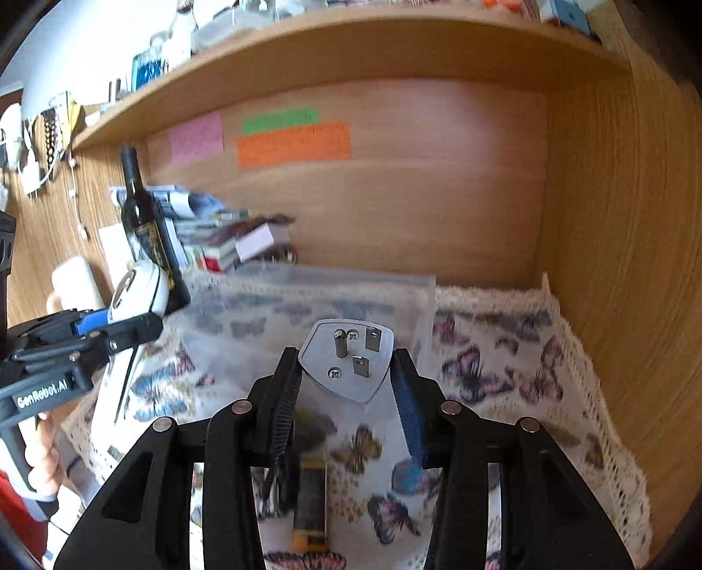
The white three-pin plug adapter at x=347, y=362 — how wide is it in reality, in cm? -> 3.9 centimetres
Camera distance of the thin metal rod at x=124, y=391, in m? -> 0.235 metres
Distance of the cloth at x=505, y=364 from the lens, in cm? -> 25.5 centimetres
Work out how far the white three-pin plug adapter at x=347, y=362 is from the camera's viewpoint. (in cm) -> 11.1 centimetres
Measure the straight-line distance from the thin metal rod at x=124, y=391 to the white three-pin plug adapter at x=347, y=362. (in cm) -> 31.4 centimetres
